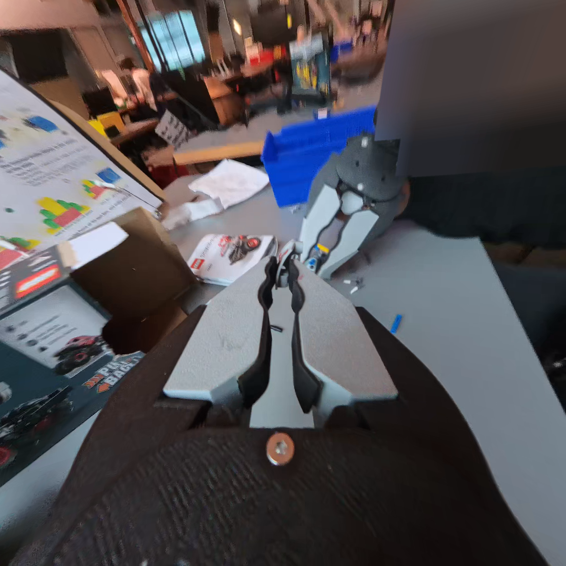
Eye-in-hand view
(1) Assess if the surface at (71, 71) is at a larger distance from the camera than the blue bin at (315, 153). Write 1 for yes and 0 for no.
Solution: 1
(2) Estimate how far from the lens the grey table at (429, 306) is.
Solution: 0.270 m
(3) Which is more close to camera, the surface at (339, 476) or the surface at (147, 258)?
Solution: the surface at (339, 476)
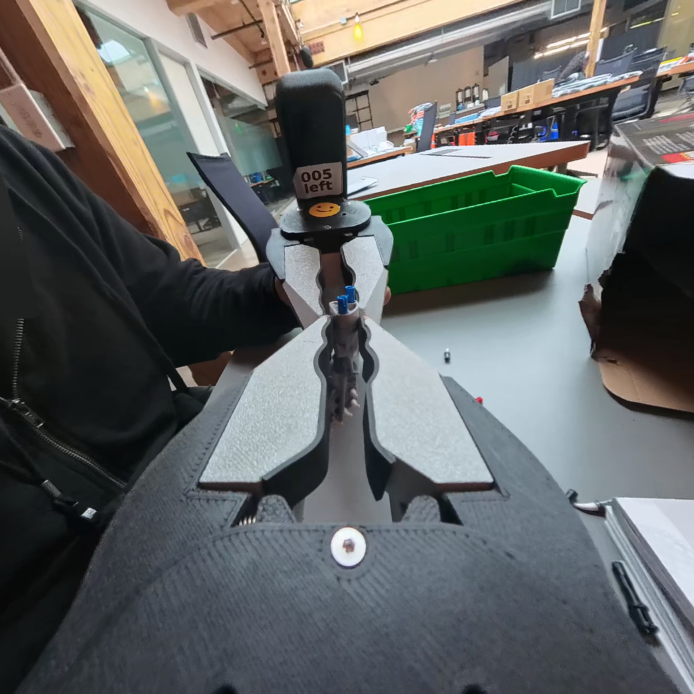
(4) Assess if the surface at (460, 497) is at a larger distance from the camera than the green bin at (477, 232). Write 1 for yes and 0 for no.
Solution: 0
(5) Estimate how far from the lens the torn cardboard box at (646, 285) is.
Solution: 0.305 m
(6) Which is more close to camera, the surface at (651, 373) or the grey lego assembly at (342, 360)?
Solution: the grey lego assembly at (342, 360)
